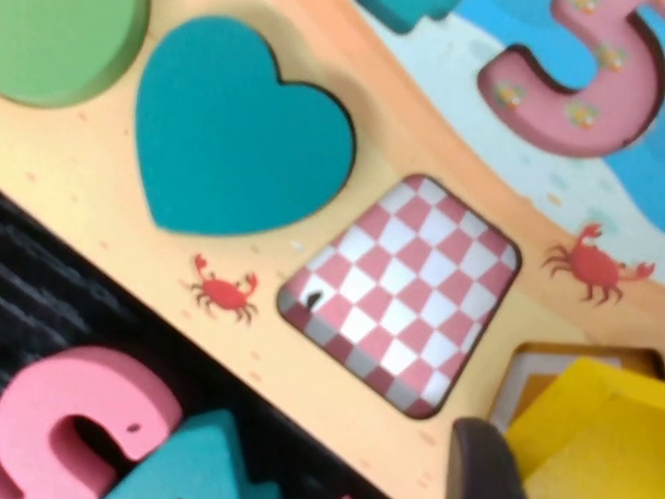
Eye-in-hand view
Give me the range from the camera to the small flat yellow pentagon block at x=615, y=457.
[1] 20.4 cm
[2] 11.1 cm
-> 2
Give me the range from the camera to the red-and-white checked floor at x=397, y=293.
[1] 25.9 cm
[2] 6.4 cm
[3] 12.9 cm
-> 3
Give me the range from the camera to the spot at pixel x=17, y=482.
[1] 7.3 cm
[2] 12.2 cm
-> 2
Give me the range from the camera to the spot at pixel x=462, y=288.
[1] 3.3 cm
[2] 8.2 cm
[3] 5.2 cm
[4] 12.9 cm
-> 4
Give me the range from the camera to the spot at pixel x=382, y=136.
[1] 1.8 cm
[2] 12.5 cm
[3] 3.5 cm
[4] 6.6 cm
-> 2
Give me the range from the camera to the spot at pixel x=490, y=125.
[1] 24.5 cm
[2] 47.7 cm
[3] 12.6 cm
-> 3
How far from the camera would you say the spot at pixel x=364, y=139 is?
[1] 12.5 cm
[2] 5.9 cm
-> 1
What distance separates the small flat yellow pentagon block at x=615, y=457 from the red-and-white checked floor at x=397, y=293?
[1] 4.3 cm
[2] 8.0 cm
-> 1
